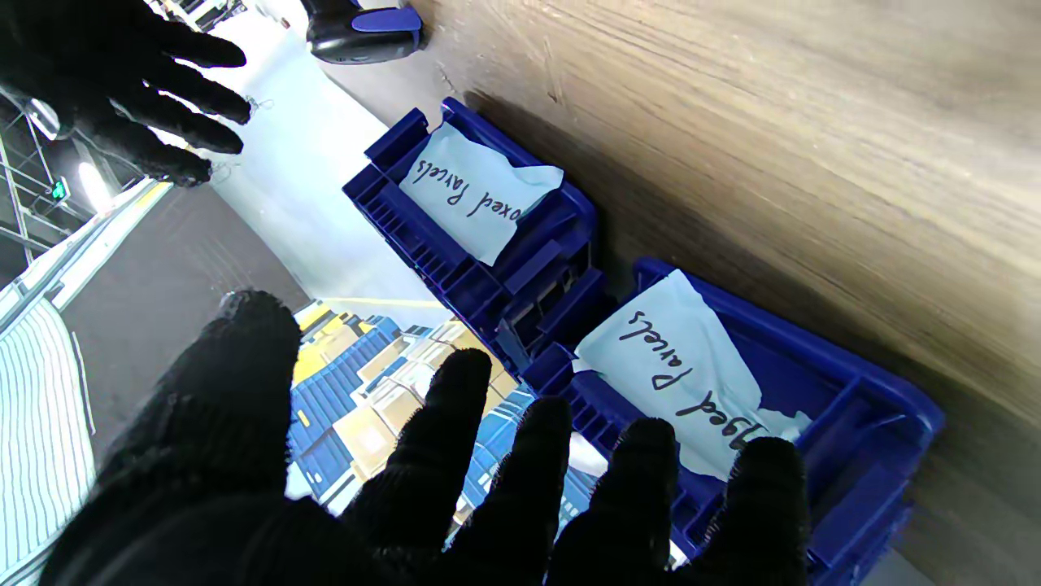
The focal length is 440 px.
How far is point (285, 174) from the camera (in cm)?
90.9
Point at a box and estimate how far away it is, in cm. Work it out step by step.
Position in the image: (363, 432)
Endpoints: (349, 452), (386, 425)
Span in the image = √((386 − 349)² + (452 − 425)²) = 46 px
Actual span ≈ 6.3 cm
Distance = focal length × actual span / span in the image = 440 × 6.3 / 46 = 60.3 cm
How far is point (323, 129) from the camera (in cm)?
92.0
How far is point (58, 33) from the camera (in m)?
0.231
